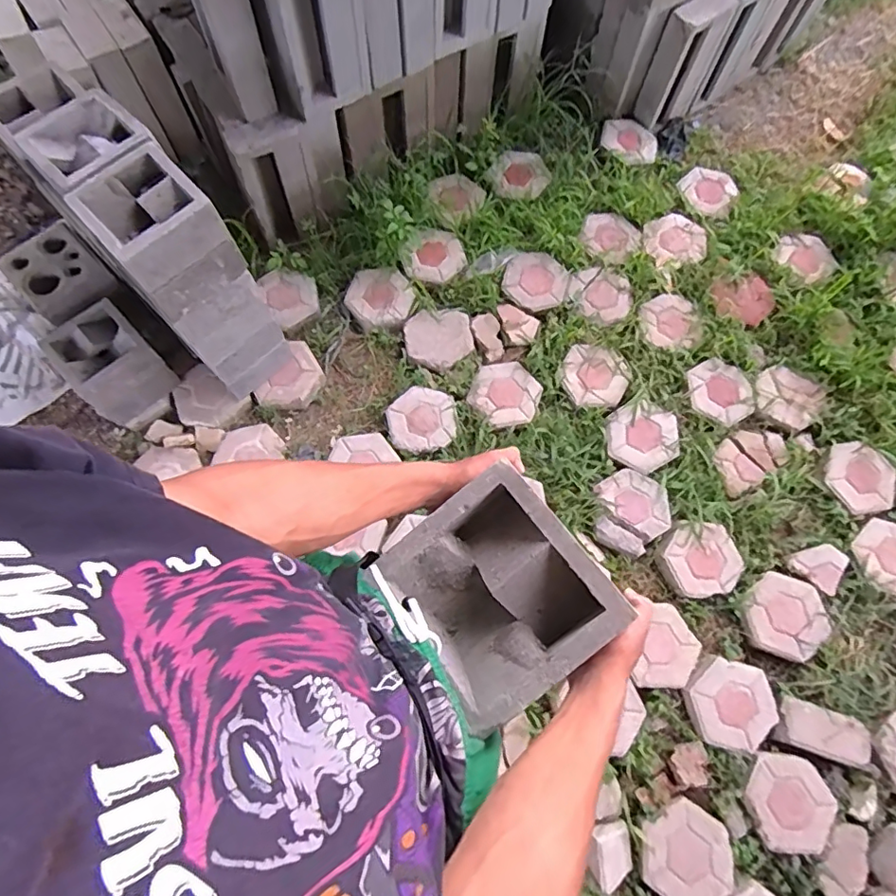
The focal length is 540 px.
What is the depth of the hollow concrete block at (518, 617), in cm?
55.0
